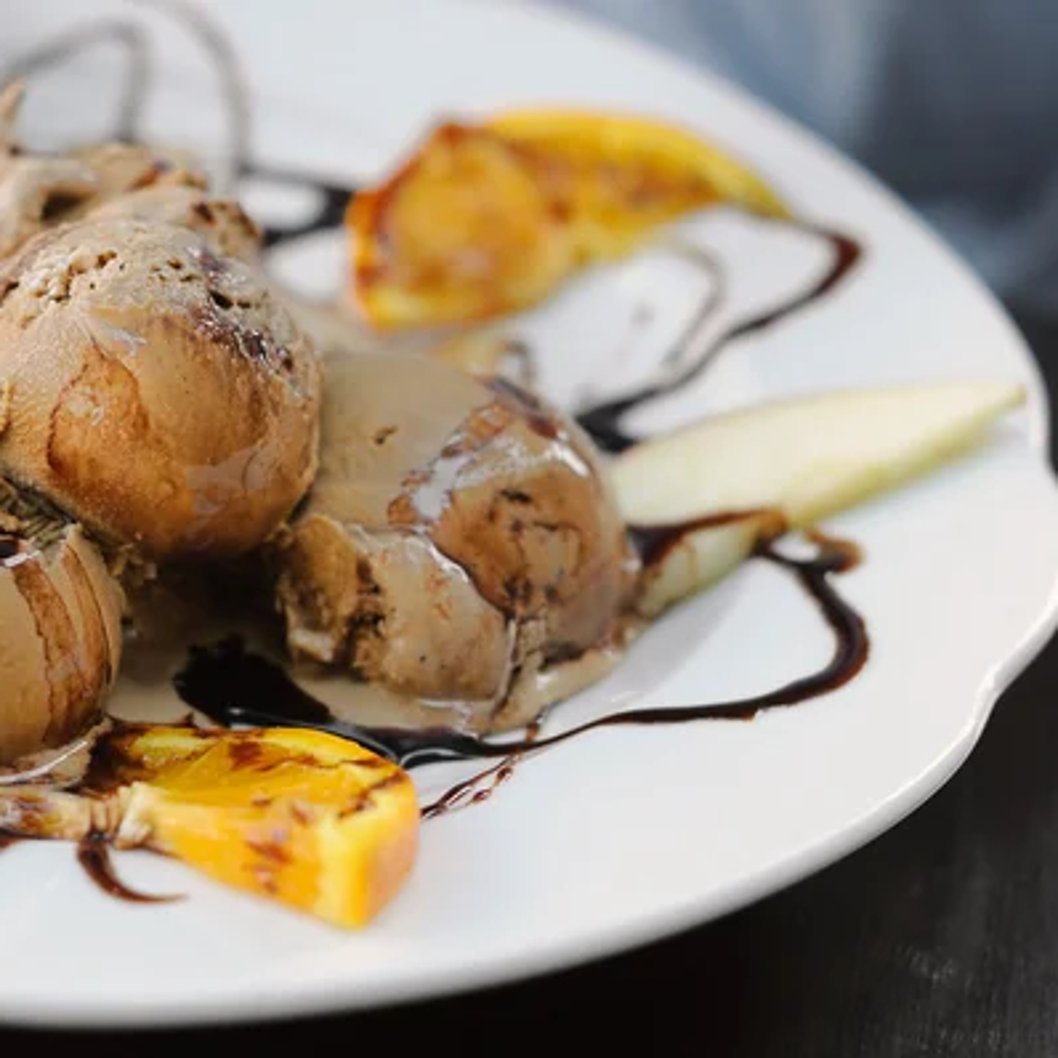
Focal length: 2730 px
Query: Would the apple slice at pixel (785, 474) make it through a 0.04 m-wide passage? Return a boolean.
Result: True
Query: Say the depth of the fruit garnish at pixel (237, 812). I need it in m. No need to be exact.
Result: 0.29 m.
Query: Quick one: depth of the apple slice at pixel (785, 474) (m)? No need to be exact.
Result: 0.36 m.
